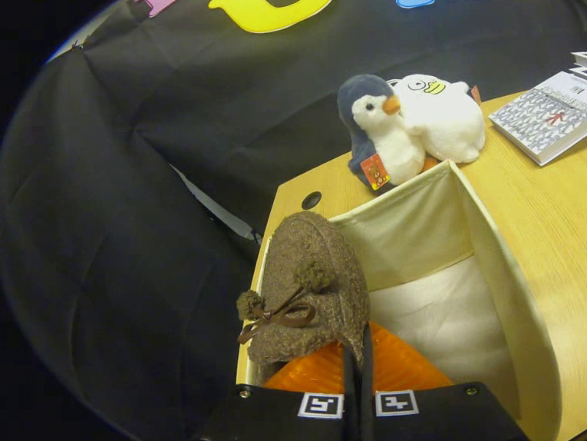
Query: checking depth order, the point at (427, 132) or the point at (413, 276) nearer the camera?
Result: the point at (413, 276)
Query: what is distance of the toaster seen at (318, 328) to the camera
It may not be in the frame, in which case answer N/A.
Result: N/A
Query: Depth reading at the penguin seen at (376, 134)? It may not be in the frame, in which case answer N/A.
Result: approximately 34.3 cm
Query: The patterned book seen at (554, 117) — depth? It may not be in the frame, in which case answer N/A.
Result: approximately 20.4 cm
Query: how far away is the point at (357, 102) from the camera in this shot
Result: approximately 31.2 cm
